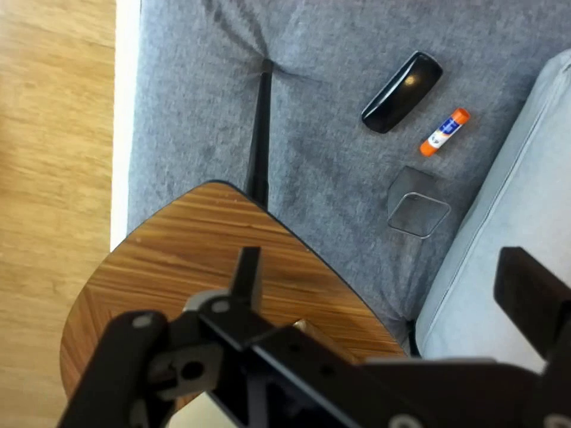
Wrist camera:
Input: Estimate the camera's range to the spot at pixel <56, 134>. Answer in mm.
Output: 1288 mm
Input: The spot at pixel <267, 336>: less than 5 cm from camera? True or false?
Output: false
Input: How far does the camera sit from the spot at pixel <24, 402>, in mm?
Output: 1903 mm
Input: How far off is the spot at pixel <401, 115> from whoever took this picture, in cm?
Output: 76.8 cm
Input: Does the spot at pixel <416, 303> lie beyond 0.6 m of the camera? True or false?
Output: true
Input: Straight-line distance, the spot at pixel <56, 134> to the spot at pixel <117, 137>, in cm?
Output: 51.2 cm
